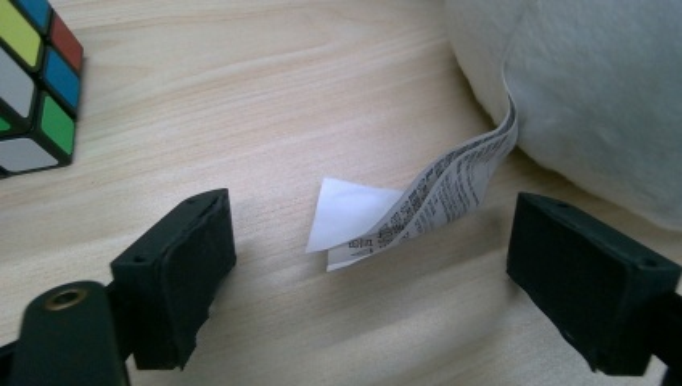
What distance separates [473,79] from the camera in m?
0.116

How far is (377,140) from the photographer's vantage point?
12.4cm

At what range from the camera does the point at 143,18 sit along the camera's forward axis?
153mm

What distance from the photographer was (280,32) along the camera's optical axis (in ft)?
0.493

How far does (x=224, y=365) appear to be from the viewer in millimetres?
88

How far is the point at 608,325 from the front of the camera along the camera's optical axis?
0.203 ft

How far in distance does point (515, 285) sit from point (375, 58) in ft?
0.328

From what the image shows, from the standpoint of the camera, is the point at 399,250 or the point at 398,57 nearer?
the point at 399,250

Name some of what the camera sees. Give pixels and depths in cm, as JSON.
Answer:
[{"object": "table", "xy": [266, 89], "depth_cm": 13.4}, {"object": "cube", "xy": [36, 82], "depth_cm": 10.6}]

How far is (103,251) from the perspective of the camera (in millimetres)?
101

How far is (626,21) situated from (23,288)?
0.157 meters

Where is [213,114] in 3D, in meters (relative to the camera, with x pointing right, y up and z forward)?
(-0.047, 0.029, 0.127)

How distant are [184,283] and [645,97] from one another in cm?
9.6

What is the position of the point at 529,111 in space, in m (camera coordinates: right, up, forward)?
(0.051, 0.022, 0.093)

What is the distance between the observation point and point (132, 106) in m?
0.128

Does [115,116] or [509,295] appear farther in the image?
[115,116]

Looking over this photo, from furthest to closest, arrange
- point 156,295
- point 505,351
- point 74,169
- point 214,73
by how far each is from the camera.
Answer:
point 214,73 → point 74,169 → point 505,351 → point 156,295

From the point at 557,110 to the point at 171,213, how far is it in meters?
0.094
